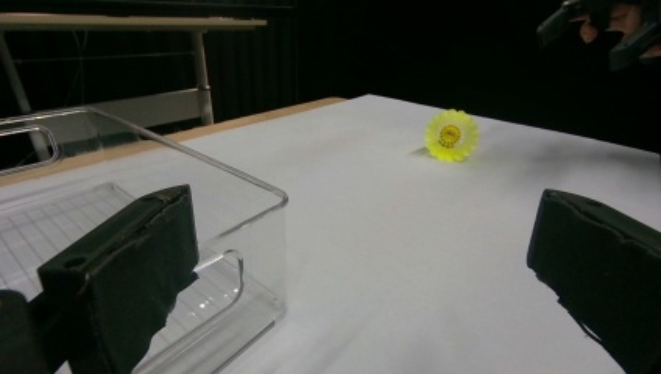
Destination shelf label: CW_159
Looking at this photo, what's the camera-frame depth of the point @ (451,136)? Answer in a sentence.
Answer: By my estimate, the point @ (451,136) is 432 mm from the camera.
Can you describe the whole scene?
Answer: A clear plastic container sits on the left of a table with a white surface, and a bright yellow object with a ruffled, flower-like edge lies farther back. Two dark gripper fingers reach in from the left and right. The background is mostly dark, with another table at the upper left.
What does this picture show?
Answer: It shows a gripper's view of a white tabletop holding a clear plastic container and a small yellow flower-like object.
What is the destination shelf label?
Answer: CW_159
